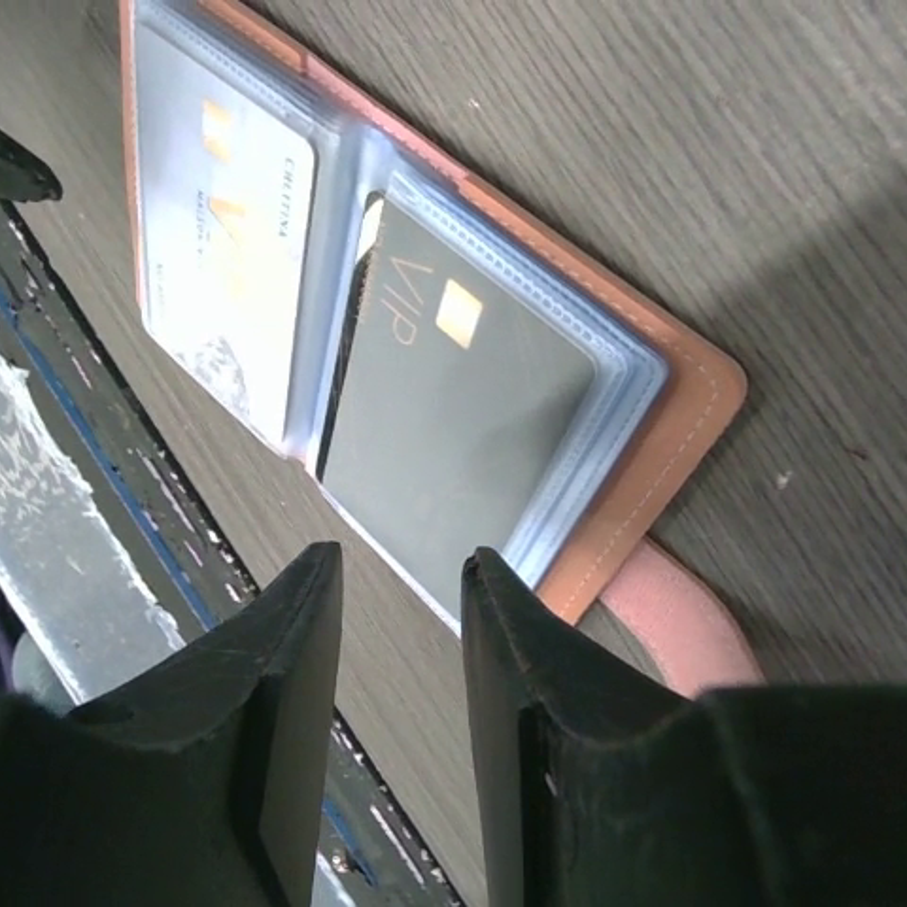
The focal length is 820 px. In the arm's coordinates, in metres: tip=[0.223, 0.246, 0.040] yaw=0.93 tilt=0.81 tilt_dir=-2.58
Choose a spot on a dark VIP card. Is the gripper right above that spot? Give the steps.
Dark VIP card: at (465, 378)
Spot straight below the gripper: (482, 503)
Gap right in the picture ≈ -0.004 m
Gap up in the picture ≈ 0.027 m
Picture right, in the arm's axes = (cos(yaw), sin(yaw)) = (cos(0.93), sin(0.93)) = (0.598, 0.802)
Picture up, in the arm's axes = (-sin(yaw), cos(yaw)) = (-0.802, 0.598)
Move = gap right · picture right + gap up · picture up = -0.004 · (0.598, 0.802) + 0.027 · (-0.802, 0.598) = (-0.024, 0.013) m
Target = tip + move = (0.223, 0.246) + (-0.024, 0.013) = (0.199, 0.259) m
Length of the move = √((-0.024)² + 0.013²) = 0.027 m
Lined up (within 0.02 m)? 0.027 ≥ 0.02, so no
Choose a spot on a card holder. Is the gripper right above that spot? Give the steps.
Card holder: at (509, 433)
Spot straight below the gripper: (482, 503)
Gap right in the picture ≈ 0.006 m
Gap up in the picture ≈ 0.020 m
Picture right, in the arm's axes = (cos(yaw), sin(yaw)) = (cos(0.93), sin(0.93)) = (0.598, 0.802)
Picture up, in the arm's axes = (-sin(yaw), cos(yaw)) = (-0.802, 0.598)
Move = gap right · picture right + gap up · picture up = 0.006 · (0.598, 0.802) + 0.020 · (-0.802, 0.598) = (-0.012, 0.017) m
Target = tip + move = (0.223, 0.246) + (-0.012, 0.017) = (0.211, 0.263) m
Length of the move = √((-0.012)² + 0.017²) = 0.021 m
Lined up (within 0.02 m)? 0.021 ≥ 0.02, so no
